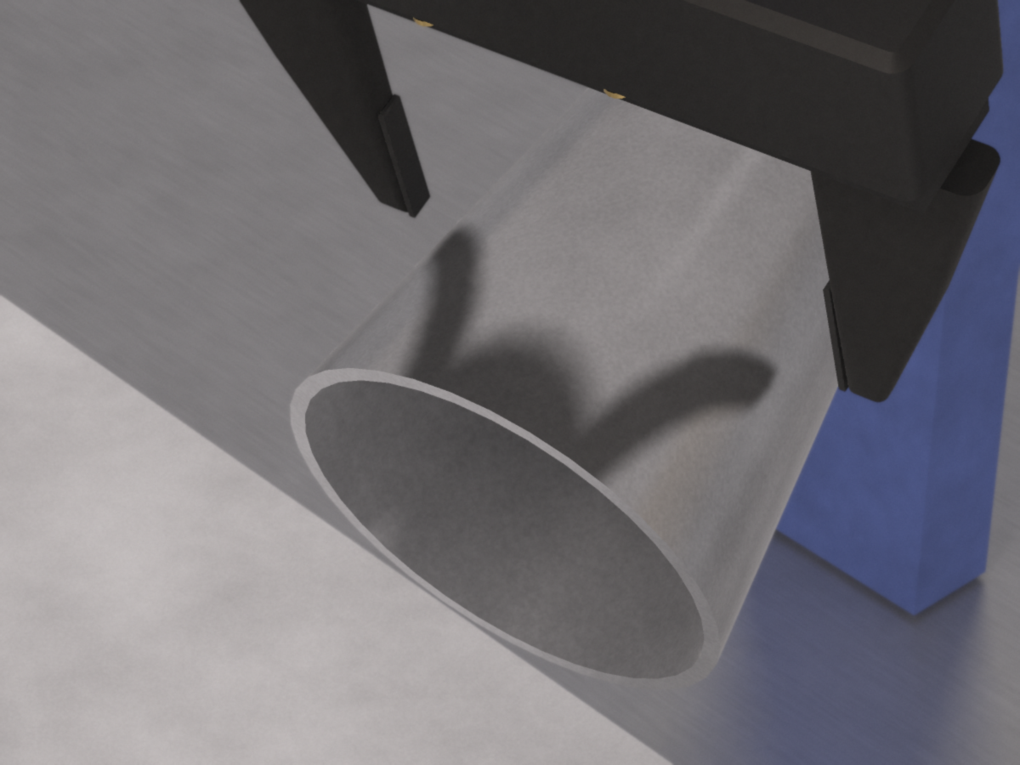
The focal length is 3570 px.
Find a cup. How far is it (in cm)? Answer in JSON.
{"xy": [610, 365], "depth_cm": 56.5}
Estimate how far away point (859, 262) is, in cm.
54.4
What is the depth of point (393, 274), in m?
2.538
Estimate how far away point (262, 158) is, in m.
2.666
